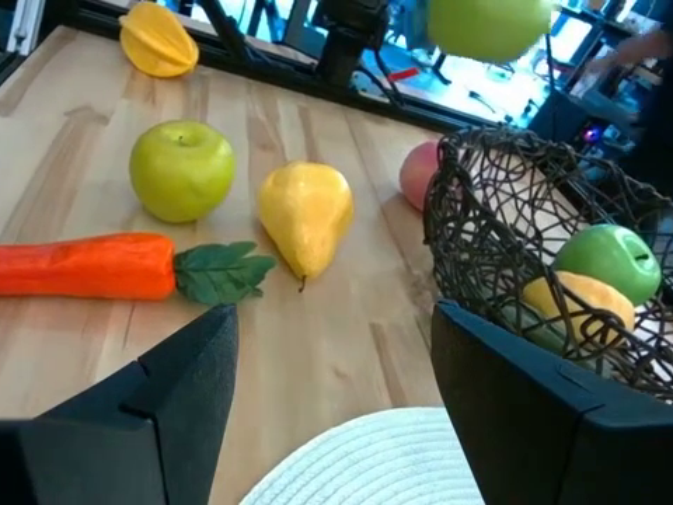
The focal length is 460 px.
Query: In a horizontally mirrored copy of this shot, the smooth yellow pear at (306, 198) sits on which side of the red carrot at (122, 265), right or left?
(1) right
(2) left
Result: 2
Query: Which of the two gets the larger horizontal pixel coordinate, the smooth yellow pear or the green apple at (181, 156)?
(1) the green apple
(2) the smooth yellow pear
Result: 2
Query: Trimming the image upward from its lower edge, which of the red carrot or the green apple is the last to be trimmed off?
(1) the green apple
(2) the red carrot
Result: 1
